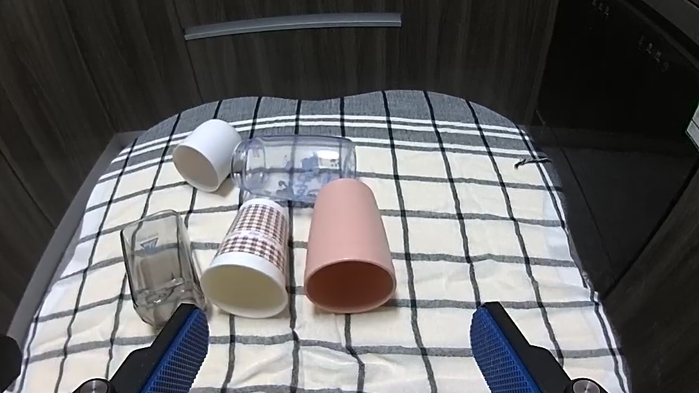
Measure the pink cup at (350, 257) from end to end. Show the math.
Physical span ≈ 12.1 cm
Opposite edges: (350, 178), (350, 312)
Span in pixels = 312 - 178 = 134 px
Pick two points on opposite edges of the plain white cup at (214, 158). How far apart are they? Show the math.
Physical span ≈ 6.0 cm
Opposite edges: (187, 137), (230, 170)
Span in pixels = √((230 - 187)² + (170 - 137)²) = 54 px
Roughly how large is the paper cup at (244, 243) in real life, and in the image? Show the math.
Physical span ≈ 10.4 cm
Opposite edges: (244, 316), (245, 201)
Span in pixels = √((245 - 244)² + (316 - 201)²) = 115 px
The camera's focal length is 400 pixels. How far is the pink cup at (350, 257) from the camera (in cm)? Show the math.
Distance from the camera = focal length · physical span / span in pixels = 400 · 12.1 / 134 = 36.1 cm
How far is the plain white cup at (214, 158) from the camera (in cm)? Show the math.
Distance from the camera = focal length · physical span / span in pixels = 400 · 6.0 / 54 = 44.4 cm
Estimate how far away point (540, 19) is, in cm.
86.4
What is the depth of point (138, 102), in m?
1.150
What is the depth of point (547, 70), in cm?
92.4
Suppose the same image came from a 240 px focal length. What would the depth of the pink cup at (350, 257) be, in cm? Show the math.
Distance from the camera = focal length · physical span / span in pixels = 240 · 12.1 / 134 = 21.7 cm
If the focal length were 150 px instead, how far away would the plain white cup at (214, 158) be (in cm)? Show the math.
Distance from the camera = focal length · physical span / span in pixels = 150 · 6.0 / 54 = 16.7 cm
